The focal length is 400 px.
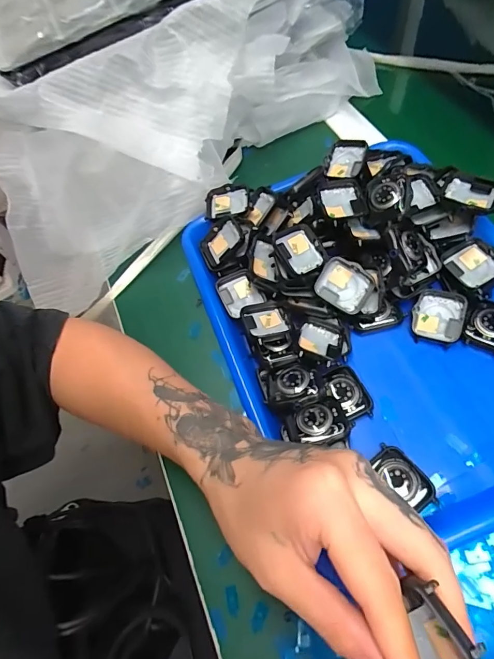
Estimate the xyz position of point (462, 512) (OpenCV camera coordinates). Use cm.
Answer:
(13.8, 11.7, 25.6)

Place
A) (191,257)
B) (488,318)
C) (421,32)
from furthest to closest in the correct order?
1. (421,32)
2. (191,257)
3. (488,318)

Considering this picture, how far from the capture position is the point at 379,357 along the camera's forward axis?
0.325 m

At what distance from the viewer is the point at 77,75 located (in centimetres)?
34.5

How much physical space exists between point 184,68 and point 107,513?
438 mm

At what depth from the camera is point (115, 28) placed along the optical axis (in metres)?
0.352

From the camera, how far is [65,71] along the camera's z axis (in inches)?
13.56

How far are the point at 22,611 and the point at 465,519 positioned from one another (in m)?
0.293

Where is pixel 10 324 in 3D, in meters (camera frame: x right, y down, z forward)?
(-0.180, -0.004, 0.310)

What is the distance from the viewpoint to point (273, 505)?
18.0 centimetres

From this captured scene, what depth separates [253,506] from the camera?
0.621 feet

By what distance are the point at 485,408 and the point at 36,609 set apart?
345mm

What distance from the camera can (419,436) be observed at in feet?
0.960

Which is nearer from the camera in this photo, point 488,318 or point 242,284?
point 488,318

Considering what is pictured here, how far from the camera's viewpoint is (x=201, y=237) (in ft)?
1.267

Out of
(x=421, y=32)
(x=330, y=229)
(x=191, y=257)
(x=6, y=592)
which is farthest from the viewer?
(x=421, y=32)

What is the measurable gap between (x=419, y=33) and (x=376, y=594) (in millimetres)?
1061

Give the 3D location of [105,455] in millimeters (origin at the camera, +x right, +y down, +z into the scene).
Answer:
(-361, 322, 1041)

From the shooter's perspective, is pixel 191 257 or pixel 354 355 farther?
pixel 191 257

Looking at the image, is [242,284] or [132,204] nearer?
[242,284]

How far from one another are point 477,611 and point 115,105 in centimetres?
46.6

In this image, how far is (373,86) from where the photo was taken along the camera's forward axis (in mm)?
483

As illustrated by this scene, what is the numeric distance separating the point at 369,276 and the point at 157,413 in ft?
0.645
